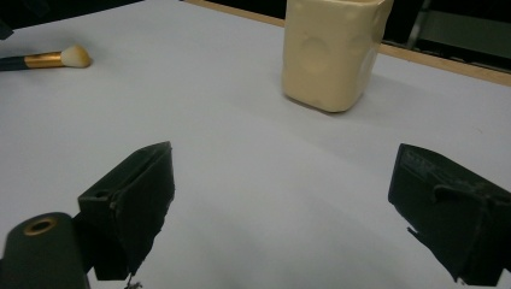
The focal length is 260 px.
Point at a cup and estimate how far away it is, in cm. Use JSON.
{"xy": [332, 51], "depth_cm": 23.8}
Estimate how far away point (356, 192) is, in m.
0.207
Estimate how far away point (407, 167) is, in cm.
8.1
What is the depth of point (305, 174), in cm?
22.2
